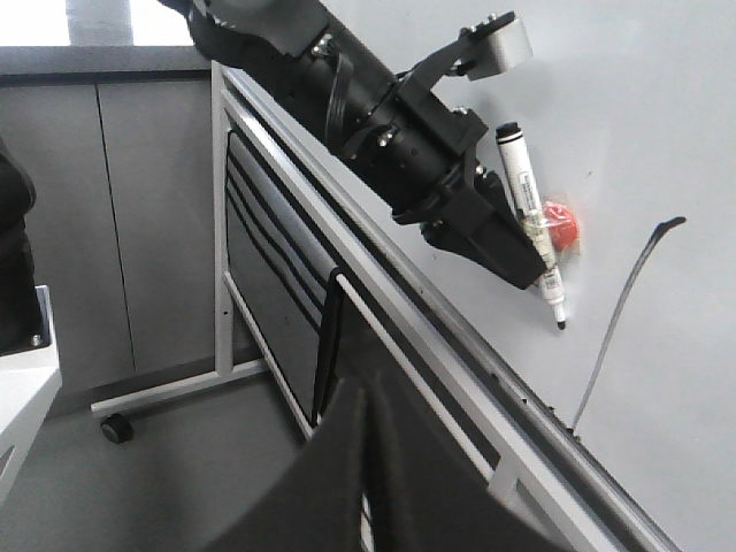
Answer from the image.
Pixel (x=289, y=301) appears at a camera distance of 81 centimeters.
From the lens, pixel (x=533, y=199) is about 34 centimeters away.
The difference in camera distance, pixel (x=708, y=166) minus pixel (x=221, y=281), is -87 centimeters.
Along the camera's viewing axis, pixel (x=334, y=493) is 7 centimeters out.
